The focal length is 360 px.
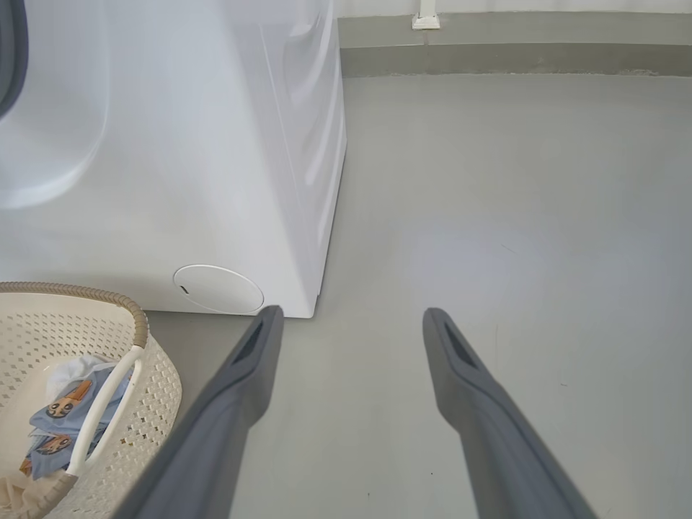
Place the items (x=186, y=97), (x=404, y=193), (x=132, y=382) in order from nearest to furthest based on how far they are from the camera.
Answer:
(x=186, y=97)
(x=132, y=382)
(x=404, y=193)

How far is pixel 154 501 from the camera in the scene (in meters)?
0.050

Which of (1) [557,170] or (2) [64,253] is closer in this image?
(2) [64,253]

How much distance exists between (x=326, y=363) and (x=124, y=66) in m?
0.352

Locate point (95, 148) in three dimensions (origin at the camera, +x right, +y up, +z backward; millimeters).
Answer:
(-197, 88, -270)

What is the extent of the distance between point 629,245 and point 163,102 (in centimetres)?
61.3

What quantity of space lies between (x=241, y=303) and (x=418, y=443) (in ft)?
0.856

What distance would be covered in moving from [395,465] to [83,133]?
416mm

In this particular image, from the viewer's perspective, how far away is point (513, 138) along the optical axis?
2.281 feet

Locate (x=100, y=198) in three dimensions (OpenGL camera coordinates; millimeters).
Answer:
(-222, 55, -311)

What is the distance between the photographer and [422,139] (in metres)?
0.711

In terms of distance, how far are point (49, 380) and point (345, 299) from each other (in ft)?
1.265

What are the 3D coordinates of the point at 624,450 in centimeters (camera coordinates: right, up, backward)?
(28.3, -19.4, -35.1)

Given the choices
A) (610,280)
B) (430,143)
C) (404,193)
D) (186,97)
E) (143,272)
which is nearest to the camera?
(186,97)

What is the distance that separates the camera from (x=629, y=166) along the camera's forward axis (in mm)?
621

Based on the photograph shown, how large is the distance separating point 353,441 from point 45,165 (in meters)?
0.403

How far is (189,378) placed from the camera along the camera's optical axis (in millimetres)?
430

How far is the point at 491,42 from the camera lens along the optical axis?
815 millimetres

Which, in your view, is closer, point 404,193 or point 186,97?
point 186,97

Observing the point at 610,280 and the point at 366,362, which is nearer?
the point at 366,362

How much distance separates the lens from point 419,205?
59.8 cm

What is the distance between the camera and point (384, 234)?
22.06 inches

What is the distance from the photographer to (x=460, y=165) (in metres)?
0.654
